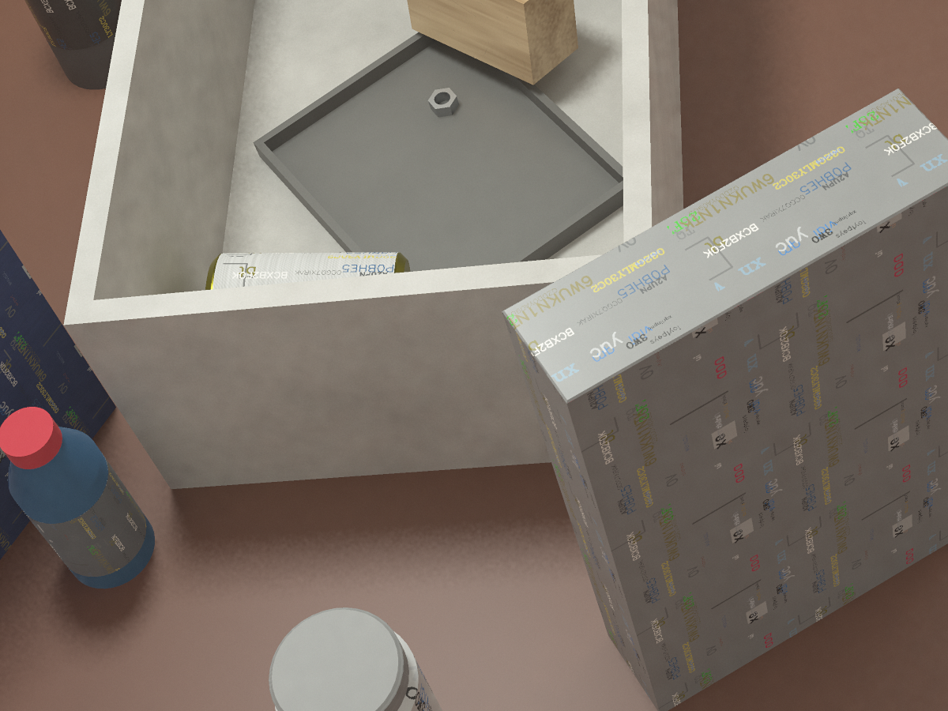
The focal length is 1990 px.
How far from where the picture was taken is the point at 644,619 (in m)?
0.926

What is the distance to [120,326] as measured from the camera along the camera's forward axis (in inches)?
39.69

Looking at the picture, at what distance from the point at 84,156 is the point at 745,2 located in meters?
0.440

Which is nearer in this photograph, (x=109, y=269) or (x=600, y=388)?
(x=600, y=388)

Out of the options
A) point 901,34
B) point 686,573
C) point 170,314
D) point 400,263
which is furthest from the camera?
point 901,34

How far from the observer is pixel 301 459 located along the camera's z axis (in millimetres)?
1113

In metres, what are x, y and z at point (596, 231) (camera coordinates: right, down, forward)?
(0.073, -0.074, 1.185)

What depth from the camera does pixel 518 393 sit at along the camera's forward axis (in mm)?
1048

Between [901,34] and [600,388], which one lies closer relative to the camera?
[600,388]

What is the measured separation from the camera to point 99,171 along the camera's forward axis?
3.484 ft

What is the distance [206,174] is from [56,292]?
0.412 feet

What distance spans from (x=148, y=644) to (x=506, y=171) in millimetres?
360

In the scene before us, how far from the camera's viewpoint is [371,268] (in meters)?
1.101

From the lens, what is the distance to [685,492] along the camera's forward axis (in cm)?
85.9

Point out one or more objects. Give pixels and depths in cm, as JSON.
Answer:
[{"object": "nut", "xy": [442, 97], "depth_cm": 125.9}, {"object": "bottle", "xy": [75, 499], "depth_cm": 104.5}]

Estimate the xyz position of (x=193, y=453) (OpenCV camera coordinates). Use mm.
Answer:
(-157, 55, 1112)

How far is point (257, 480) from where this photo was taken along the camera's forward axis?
113.5 centimetres

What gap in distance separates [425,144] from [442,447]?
0.235 meters
